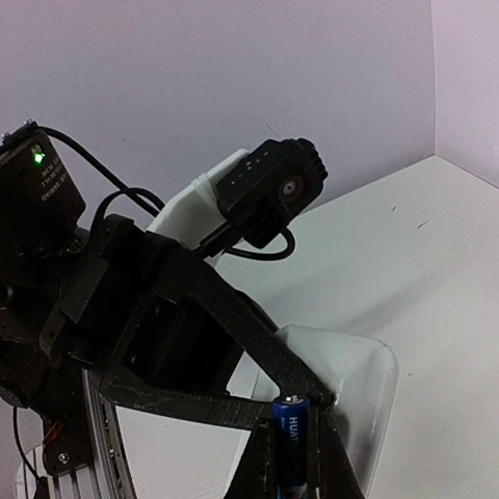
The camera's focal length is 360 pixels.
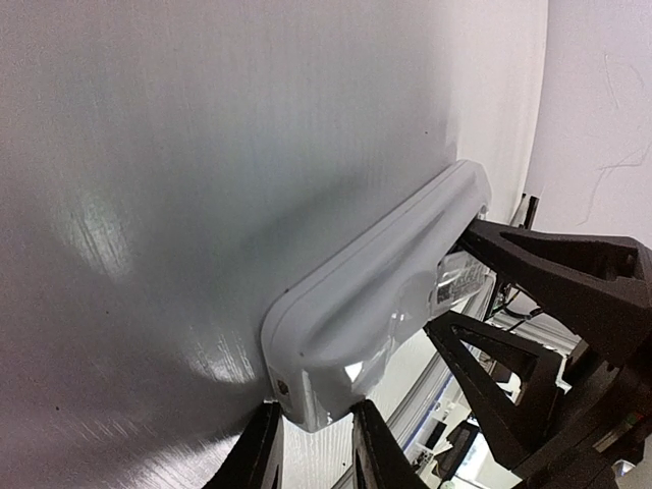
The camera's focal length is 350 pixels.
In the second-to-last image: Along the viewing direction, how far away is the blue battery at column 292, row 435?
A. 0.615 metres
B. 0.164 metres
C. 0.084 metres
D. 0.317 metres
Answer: C.
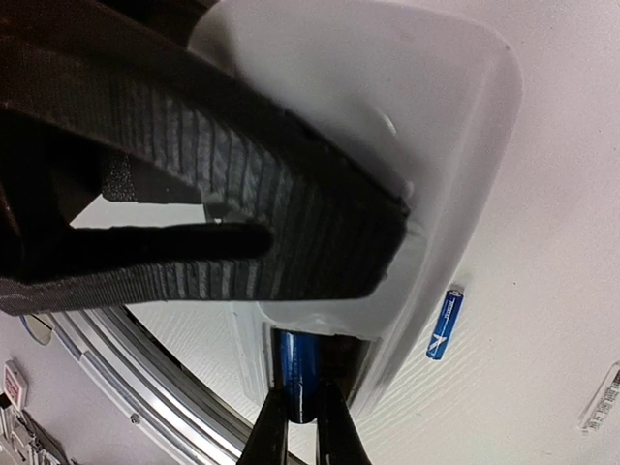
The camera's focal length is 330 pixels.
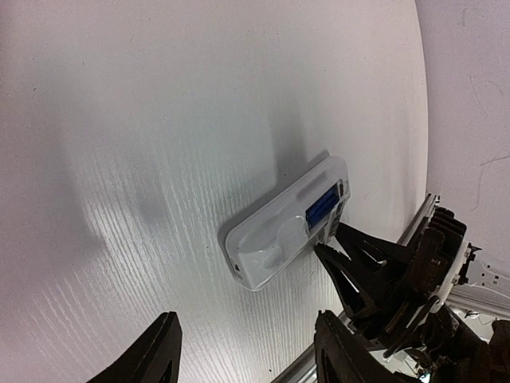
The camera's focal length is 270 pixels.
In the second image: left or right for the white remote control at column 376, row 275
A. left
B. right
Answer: B.
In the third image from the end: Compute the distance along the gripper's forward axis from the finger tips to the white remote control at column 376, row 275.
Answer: 0.016 metres.
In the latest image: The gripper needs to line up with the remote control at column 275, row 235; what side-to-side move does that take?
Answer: Right 0.018 metres.
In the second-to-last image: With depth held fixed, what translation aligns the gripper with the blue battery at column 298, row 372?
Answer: Left 0.000 metres, then up 0.020 metres.
